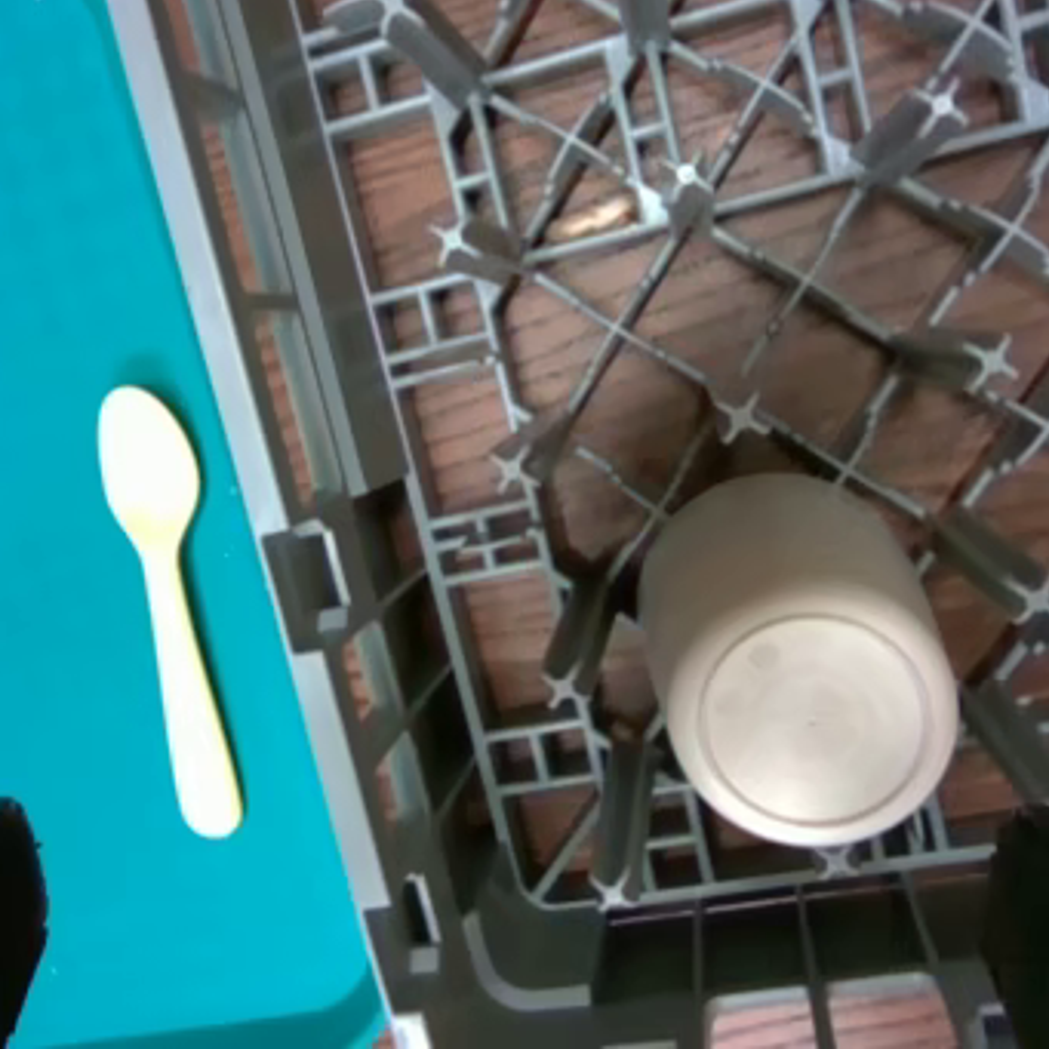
100 mm wide hole, the cup at [798, 647] pass or not
[A] No
[B] Yes
[B]

What's the straight distance from the cup at [798, 647] over to the yellow spoon at [139, 435]?
[A] 104 mm
[B] 228 mm
[B]

Depth to the grey dish rack at [576, 939], please.
[A] 96 mm
[B] 308 mm
[C] 550 mm
[D] 172 mm
[B]

